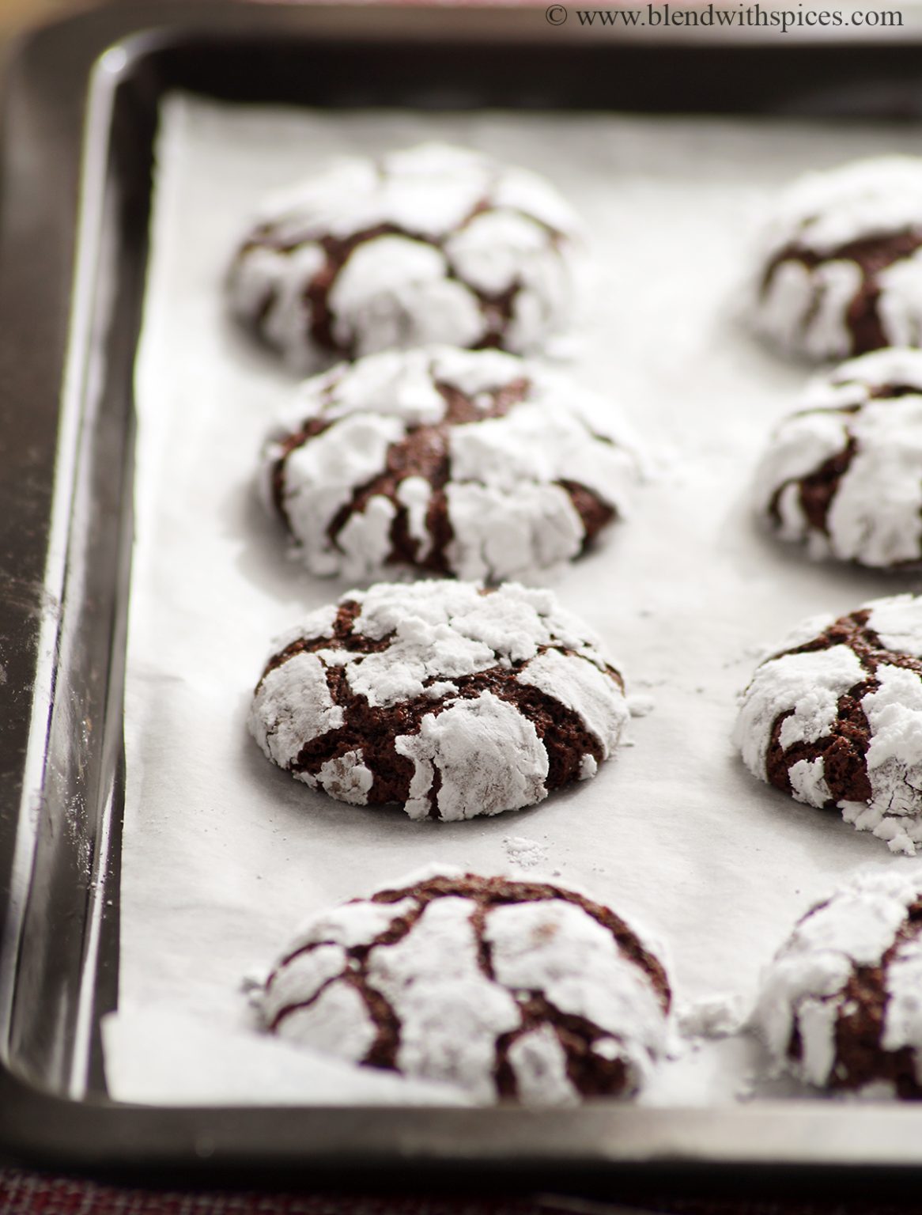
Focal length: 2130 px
- Not the pixel distance, the real one: how far is the chocolate crinkle cookie at pixel [479, 989] from the point at [917, 776]? A rough figure will do.
- 8 cm
- How far does the point at [64, 420] lie from the point of view of this shot? A rough figure will do.
- 37 cm
- What is the distance between the point at [64, 420] and the point at [768, 818], measured point to point? A rough figure will do.
- 14 cm
